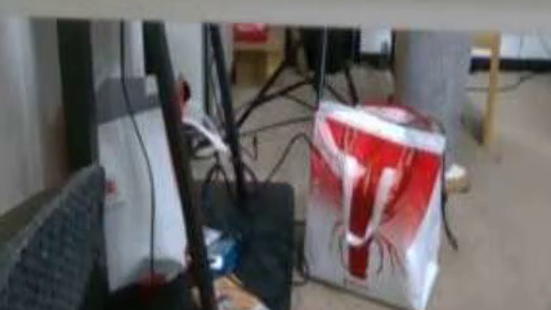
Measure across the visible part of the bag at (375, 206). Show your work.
Physical span ≈ 28.5 cm
Endpoints: (308, 201), (441, 212)
Apparent span = √((441 - 308)² + (212 - 201)²) = 133 px
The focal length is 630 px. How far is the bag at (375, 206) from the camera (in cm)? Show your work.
Depth = focal length × physical span / apparent span = 630 × 28.5 / 133 = 135.0 cm
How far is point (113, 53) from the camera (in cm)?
127.1
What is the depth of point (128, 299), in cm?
119.8
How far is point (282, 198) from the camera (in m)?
1.547
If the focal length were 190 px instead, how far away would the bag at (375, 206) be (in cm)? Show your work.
Depth = focal length × physical span / apparent span = 190 × 28.5 / 133 = 40.7 cm
